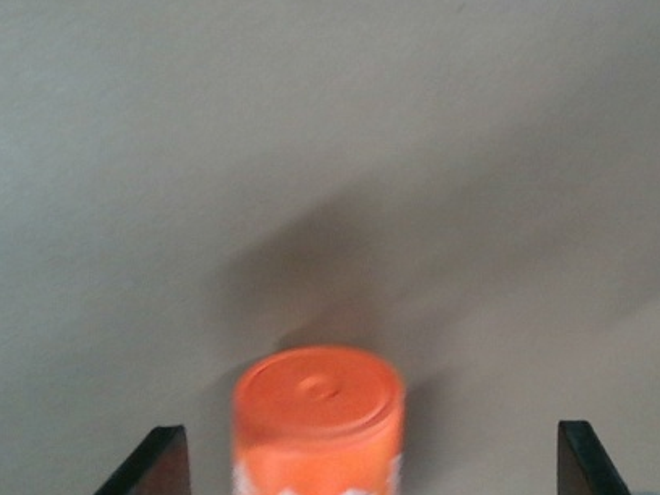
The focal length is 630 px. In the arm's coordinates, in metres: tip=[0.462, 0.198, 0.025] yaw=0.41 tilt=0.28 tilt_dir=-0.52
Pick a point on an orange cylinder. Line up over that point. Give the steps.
Orange cylinder: at (317, 461)
Spot straight below the gripper: (376, 438)
Error right in the picture ≈ -0.016 m
Error up in the picture ≈ -0.001 m
Picture right, in the arm's axes = (cos(yaw), sin(yaw)) = (cos(0.41), sin(0.41)) = (0.917, 0.399)
Picture up, in the arm's axes = (-sin(yaw), cos(yaw)) = (-0.399, 0.917)
Move = error right × picture right + error up × picture up = -0.016 × (0.917, 0.399) + (-0.001) × (-0.399, 0.917) = (-0.014, -0.007) m
Goal = tip + move = (0.462, 0.198) + (-0.014, -0.007) = (0.448, 0.191) m
Distance to move = √((-0.014)² + (-0.007)²) = 0.016 m
Lined up before moving (within 0.02 m)? 0.016 < 0.02, so yes
